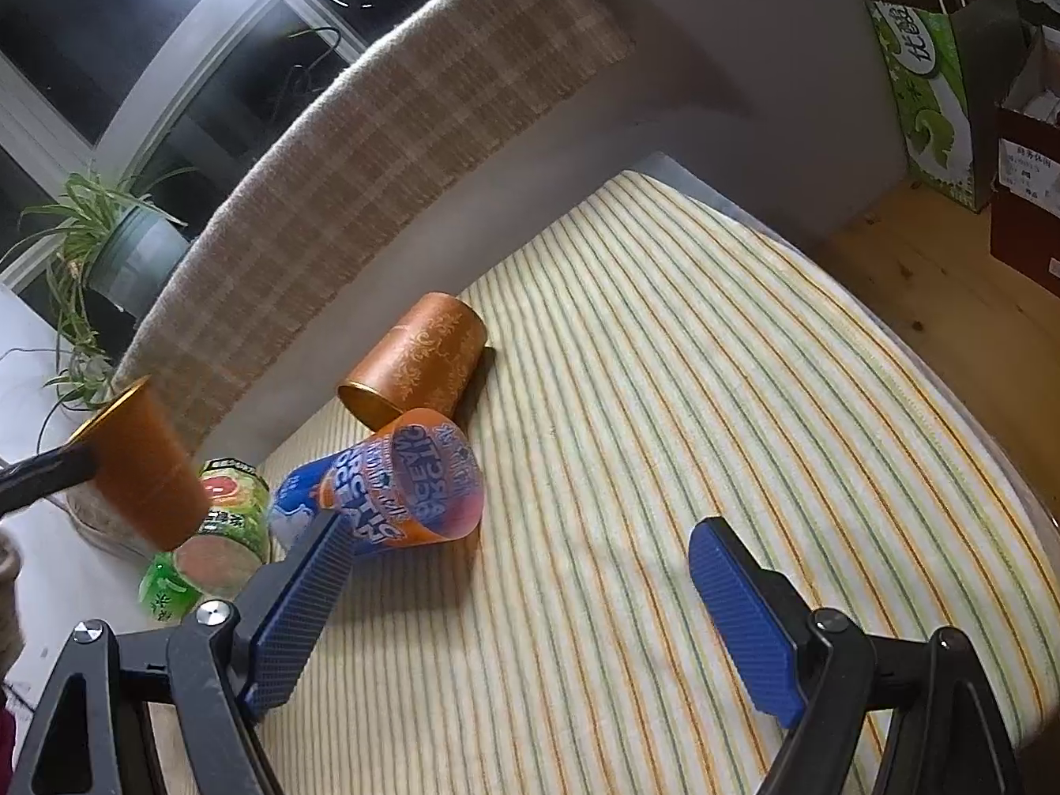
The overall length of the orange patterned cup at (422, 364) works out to 9.9 cm.
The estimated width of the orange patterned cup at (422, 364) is 5.9 cm.
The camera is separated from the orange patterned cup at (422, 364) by 27.2 cm.
